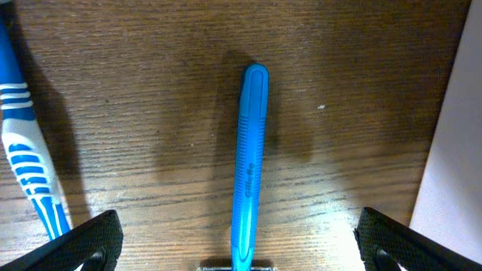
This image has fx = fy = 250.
1. What's the hand-relative offset to the toothbrush at (27, 150)?
1. 8 centimetres left; 3 centimetres up; 1 centimetre forward
2. 8 centimetres right; 3 centimetres down; 1 centimetre forward
3. 8 centimetres left; 3 centimetres down; 1 centimetre forward
4. 8 centimetres right; 3 centimetres up; 1 centimetre forward
1
2. To get the tool pointing straight at the razor at (252, 165), which way do I go and by how much?
1 centimetre right; 2 centimetres up
